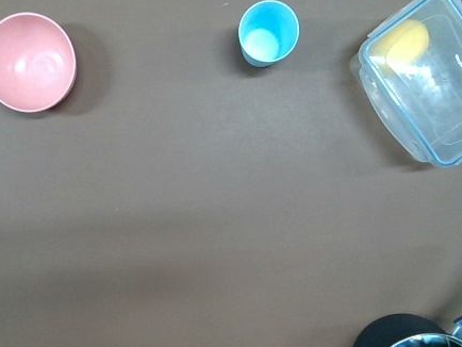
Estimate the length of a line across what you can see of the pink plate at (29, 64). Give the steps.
Actual size: about 13.5 cm
Edges: (28, 13), (28, 112)
Size in the image = 112 - 13 = 99 px
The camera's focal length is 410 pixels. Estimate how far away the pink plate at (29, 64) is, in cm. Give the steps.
Depth = focal length * actual size / size in the image = 410 * 13.5 / 99 = 55.9 cm
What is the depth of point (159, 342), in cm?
66.7
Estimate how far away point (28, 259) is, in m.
0.662
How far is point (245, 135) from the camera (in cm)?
61.8
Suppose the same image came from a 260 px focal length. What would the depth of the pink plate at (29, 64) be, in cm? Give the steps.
Depth = focal length * actual size / size in the image = 260 * 13.5 / 99 = 35.5 cm
